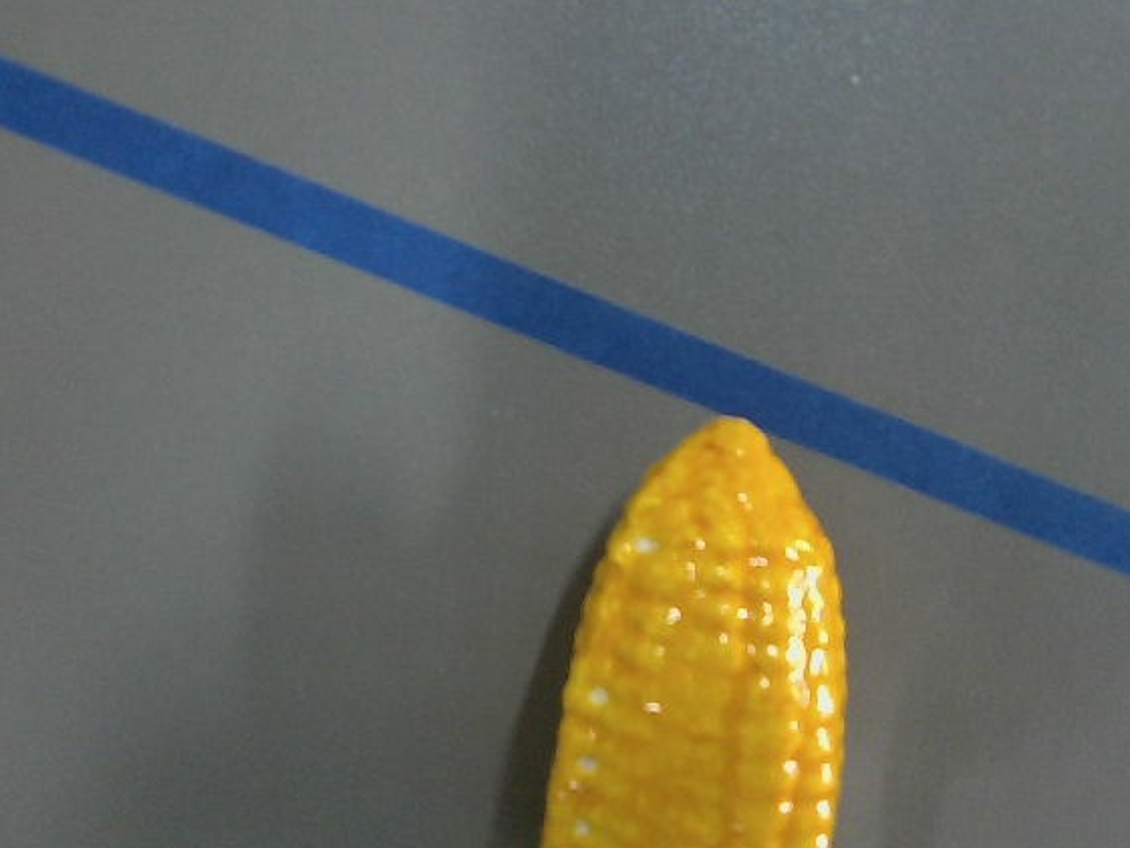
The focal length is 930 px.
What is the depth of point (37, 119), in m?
0.14
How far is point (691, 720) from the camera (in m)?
0.12
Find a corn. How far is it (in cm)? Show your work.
Pixel: (695, 778)
Endpoints: (575, 650), (844, 677)
Size in pixels = sqrt((844 - 575)**2 + (677 - 650)**2) = 270 px
Actual size ~ 3.6 cm
Distance from the camera = focal length * actual size / size in pixels = 930 * 3.6 / 270 = 12.4 cm
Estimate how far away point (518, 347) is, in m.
0.15
